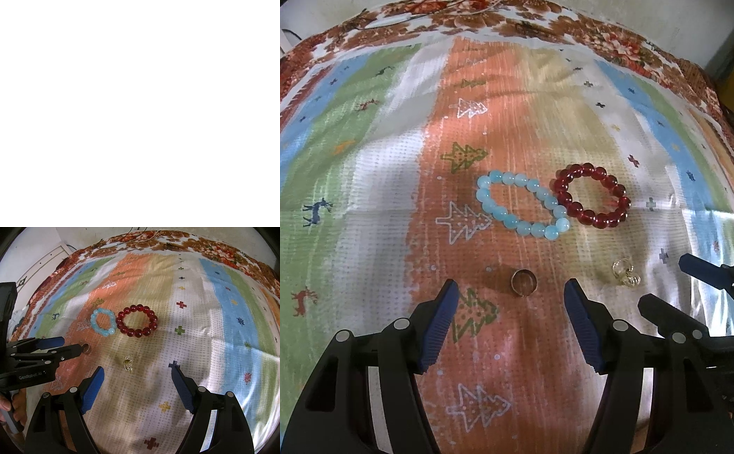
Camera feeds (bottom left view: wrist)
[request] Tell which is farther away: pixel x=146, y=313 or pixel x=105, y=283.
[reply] Pixel x=105, y=283.
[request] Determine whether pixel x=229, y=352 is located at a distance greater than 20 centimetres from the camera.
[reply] No.
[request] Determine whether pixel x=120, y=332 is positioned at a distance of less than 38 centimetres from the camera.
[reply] Yes.
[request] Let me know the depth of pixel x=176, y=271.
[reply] Approx. 24.8 centimetres.
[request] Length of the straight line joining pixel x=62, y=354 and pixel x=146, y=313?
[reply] Approx. 14.8 centimetres.
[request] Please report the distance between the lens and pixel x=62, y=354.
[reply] Approx. 10.3 centimetres.
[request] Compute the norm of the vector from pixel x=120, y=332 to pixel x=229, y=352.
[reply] Approx. 18.6 centimetres.
